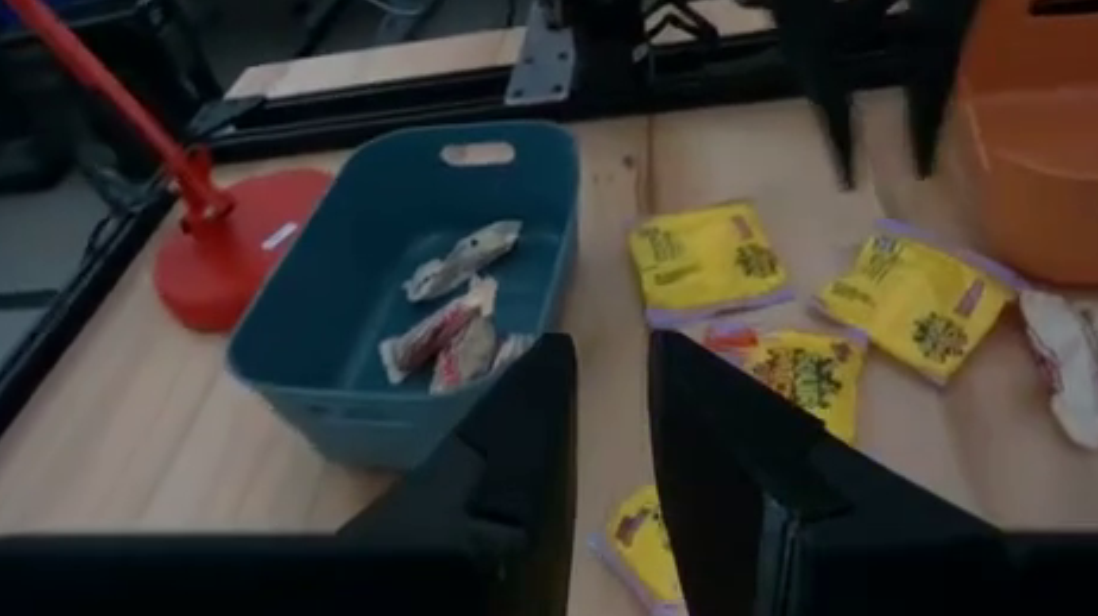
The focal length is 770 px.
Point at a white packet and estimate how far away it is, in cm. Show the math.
Position in the image: (1065, 350)
Endpoints: (1047, 293), (1097, 447)
Apparent size = √((1097 - 1047)² + (447 - 293)²) = 162 px
Physical size ≈ 7.4 cm
Distance = focal length × physical size / apparent size = 770 × 7.4 / 162 = 35.2 cm
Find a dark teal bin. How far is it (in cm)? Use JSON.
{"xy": [417, 196], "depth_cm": 49.1}
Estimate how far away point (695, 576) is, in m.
0.083
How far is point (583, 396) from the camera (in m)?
0.392
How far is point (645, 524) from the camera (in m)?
0.324
